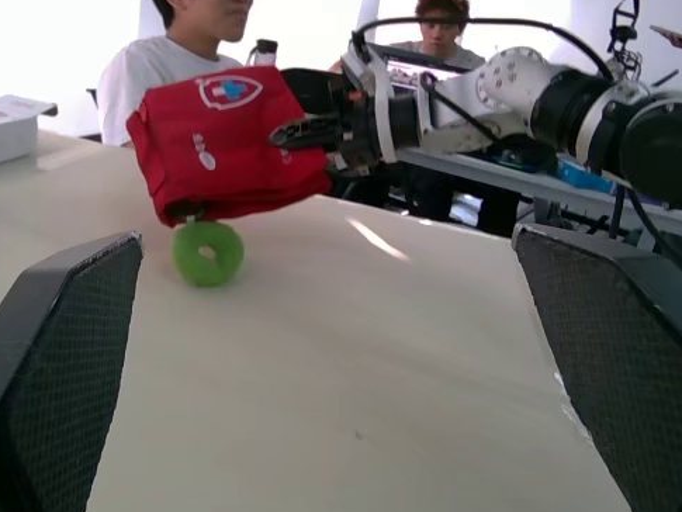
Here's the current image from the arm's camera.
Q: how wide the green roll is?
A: about 5.7 centimeters
